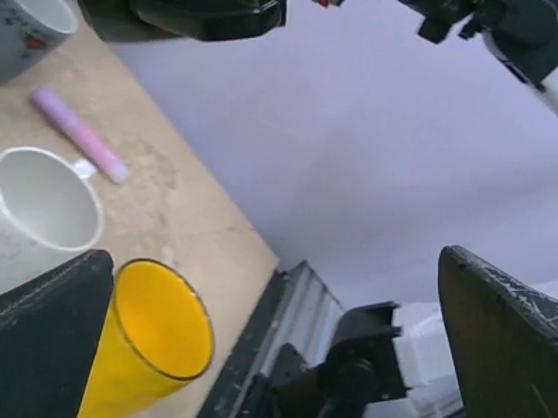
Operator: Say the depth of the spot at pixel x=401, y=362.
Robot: 46.7 centimeters.
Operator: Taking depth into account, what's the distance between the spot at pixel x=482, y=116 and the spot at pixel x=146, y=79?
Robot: 46.5 centimeters.
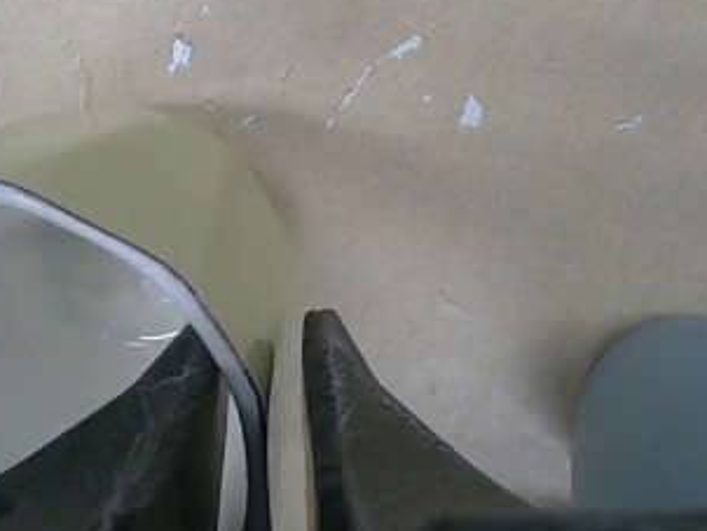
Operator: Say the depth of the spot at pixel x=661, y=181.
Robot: 21.8 centimeters.
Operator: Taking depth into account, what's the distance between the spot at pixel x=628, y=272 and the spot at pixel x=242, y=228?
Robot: 9.4 centimeters.
